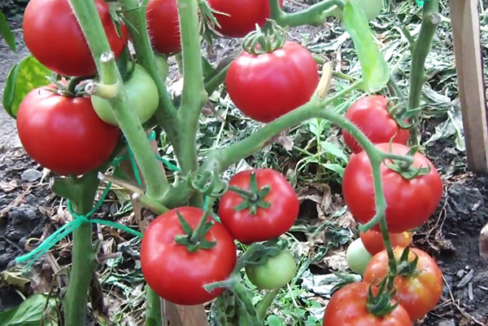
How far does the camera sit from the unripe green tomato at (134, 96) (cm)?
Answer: Depth: 60.2cm.
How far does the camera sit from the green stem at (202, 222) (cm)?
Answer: Depth: 58.9cm.
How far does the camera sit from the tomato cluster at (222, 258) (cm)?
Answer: Depth: 60.7cm.
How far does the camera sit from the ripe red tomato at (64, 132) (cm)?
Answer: Depth: 62.9cm.
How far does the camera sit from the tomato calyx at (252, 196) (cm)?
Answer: Depth: 61.8cm.
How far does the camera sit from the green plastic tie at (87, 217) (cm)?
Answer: Depth: 73.1cm.
